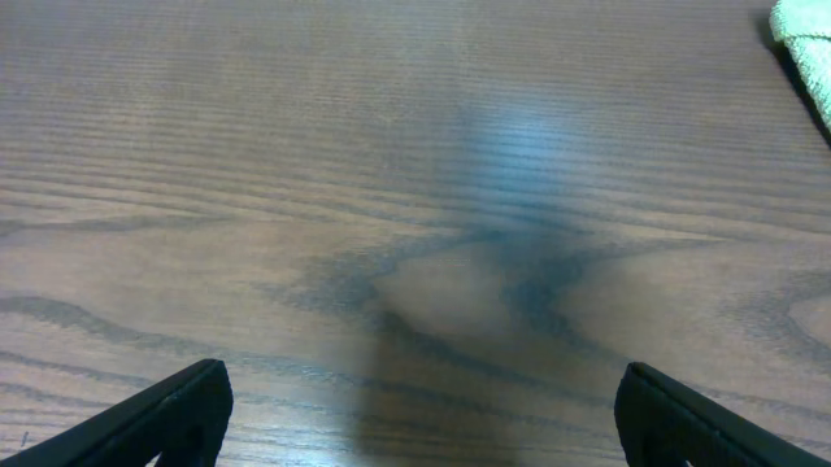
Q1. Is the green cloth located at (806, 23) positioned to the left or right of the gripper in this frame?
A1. Right

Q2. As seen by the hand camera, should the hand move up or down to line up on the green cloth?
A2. Up

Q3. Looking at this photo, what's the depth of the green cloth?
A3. 256 millimeters

